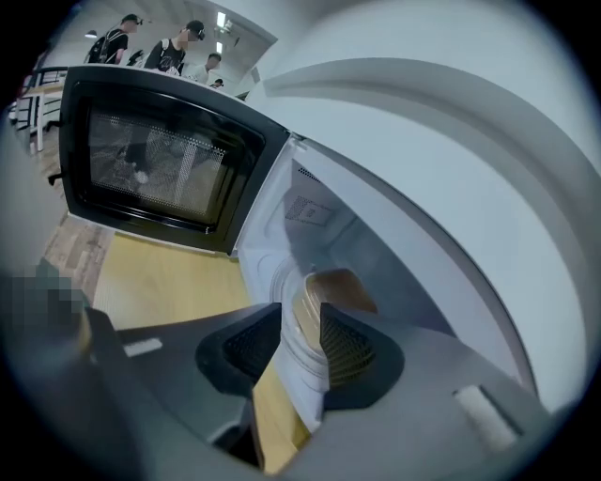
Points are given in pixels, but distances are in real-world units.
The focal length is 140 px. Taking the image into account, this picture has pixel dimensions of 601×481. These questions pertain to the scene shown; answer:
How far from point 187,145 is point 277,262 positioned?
9.53 inches

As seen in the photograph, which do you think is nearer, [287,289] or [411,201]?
[411,201]

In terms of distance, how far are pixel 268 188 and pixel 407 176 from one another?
168 mm

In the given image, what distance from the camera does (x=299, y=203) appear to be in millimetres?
281

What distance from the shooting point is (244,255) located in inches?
9.75

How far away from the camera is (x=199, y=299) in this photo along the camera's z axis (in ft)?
0.606

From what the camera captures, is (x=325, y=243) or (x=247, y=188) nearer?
(x=247, y=188)

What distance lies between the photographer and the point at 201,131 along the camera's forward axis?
12.1 centimetres

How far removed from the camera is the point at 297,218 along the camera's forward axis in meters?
0.314

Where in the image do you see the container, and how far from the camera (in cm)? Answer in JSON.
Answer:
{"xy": [331, 289], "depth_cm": 20.3}

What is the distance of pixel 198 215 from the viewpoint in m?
0.201

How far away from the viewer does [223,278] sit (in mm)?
235

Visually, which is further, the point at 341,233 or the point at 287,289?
the point at 341,233

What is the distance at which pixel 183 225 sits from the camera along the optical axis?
194 mm

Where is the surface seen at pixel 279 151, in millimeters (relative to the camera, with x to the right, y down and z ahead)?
(-28, -111, 166)

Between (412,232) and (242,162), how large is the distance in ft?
0.630

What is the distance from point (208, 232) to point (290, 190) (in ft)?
0.505

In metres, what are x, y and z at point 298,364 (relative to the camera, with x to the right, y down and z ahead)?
(-0.004, 0.174, 0.155)
